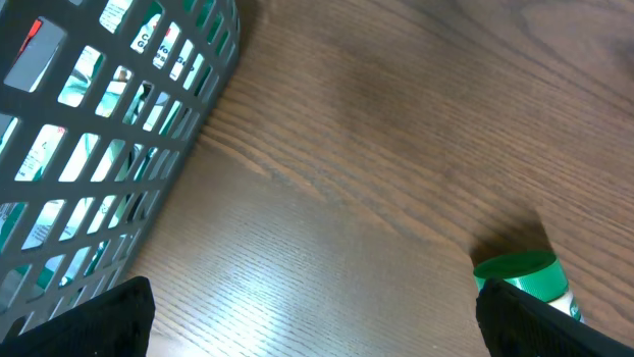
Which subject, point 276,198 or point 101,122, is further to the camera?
point 276,198

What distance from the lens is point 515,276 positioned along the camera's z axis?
0.830ft

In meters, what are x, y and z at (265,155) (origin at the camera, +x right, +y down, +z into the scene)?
(-0.051, -0.023, 0.330)

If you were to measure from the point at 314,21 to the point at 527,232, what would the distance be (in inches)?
11.64

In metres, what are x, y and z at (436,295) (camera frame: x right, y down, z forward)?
(0.115, 0.112, 0.317)

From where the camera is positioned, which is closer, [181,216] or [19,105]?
[19,105]

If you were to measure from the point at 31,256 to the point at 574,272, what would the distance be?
421mm

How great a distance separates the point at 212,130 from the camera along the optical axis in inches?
13.14

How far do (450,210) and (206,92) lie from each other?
254 mm

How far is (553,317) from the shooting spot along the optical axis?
6.9cm

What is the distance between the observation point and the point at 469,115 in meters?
0.325

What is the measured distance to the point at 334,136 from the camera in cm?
32.9

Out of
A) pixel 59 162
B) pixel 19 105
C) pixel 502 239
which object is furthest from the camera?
pixel 502 239

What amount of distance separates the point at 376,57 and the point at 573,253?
26.9cm

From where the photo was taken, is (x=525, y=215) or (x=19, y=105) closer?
(x=19, y=105)

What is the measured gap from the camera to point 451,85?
0.328 metres

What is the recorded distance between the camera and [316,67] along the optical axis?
1.095 ft

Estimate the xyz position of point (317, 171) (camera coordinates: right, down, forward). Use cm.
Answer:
(0.1, -0.7, 32.8)

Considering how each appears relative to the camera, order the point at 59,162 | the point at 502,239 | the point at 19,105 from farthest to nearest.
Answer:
1. the point at 502,239
2. the point at 59,162
3. the point at 19,105

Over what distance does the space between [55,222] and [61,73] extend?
8.3 cm

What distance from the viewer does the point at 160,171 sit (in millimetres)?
282

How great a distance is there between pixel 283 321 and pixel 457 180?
0.715ft

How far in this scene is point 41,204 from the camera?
157 mm
